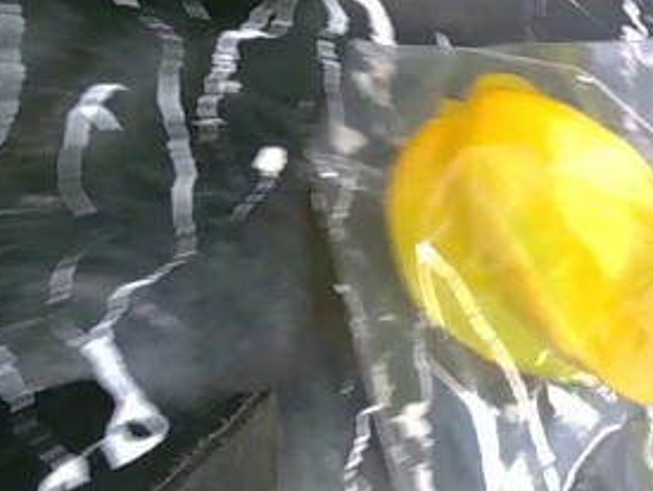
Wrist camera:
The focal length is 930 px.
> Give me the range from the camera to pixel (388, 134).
Roughly 9.1 in from the viewpoint.
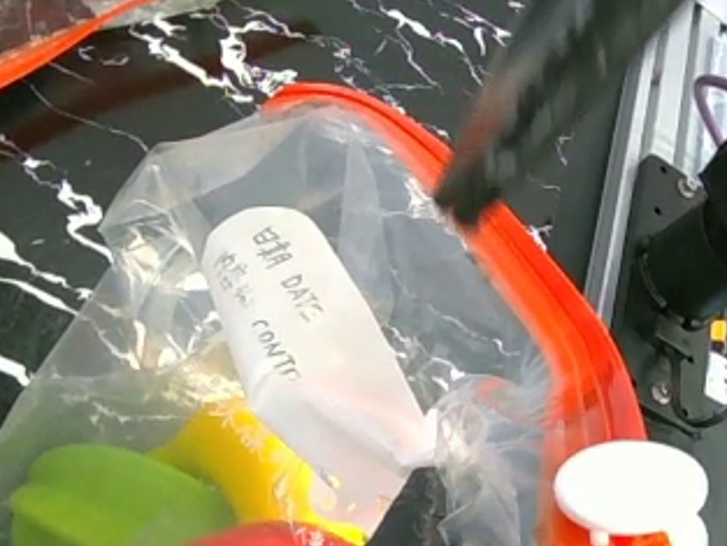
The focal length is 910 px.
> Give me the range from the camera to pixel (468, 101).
Roughly 22.7 in from the viewpoint.
